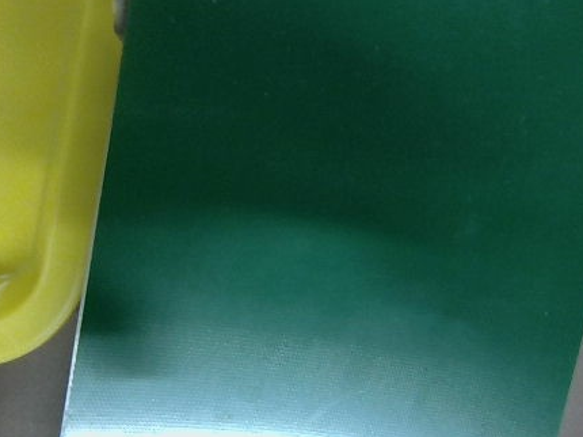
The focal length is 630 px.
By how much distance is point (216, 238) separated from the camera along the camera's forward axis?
17.5cm

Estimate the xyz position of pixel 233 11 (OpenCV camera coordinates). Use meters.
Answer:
(-0.015, -0.055, 0.170)

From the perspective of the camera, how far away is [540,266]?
0.614 ft

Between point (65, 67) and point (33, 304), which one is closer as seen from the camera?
point (33, 304)

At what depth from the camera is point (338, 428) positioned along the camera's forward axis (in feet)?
0.608

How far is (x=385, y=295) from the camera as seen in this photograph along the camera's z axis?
183 mm

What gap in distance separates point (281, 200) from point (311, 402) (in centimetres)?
6.1

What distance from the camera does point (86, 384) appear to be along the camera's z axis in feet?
0.573

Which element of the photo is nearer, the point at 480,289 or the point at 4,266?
the point at 480,289

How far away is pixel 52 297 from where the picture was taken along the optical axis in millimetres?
209

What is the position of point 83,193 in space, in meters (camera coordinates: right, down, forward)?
(-0.067, -0.008, 0.207)

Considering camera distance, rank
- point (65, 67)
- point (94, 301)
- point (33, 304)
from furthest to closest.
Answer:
point (65, 67)
point (33, 304)
point (94, 301)

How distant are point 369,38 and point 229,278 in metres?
0.077

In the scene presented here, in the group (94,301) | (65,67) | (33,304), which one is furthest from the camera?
(65,67)

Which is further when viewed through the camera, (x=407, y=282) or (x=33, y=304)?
(x=33, y=304)

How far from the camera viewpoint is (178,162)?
17.2 cm

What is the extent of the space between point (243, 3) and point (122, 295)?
0.279 feet

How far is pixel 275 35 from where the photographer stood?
0.564 ft

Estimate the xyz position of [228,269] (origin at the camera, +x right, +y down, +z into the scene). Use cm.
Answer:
(-1.8, 1.4, 17.7)

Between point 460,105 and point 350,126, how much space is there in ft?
0.108

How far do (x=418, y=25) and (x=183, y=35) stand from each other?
64 mm

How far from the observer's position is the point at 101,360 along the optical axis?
0.175 metres

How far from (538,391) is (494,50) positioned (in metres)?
0.105
